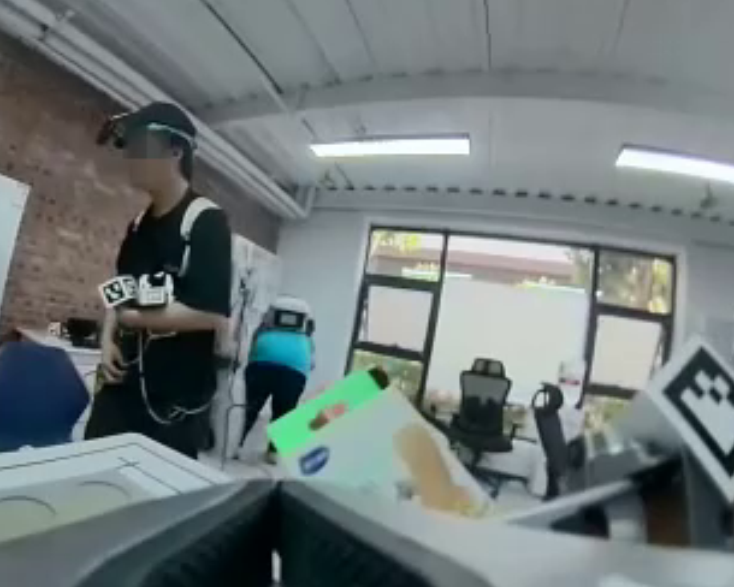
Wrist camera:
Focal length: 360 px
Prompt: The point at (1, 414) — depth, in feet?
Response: 2.8 feet

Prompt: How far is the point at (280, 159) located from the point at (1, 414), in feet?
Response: 11.9 feet

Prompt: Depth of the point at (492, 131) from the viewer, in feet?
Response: 9.7 feet

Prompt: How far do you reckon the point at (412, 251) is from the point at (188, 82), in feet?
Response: 10.2 feet

